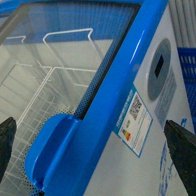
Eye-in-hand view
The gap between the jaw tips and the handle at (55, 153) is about 9.6 cm.
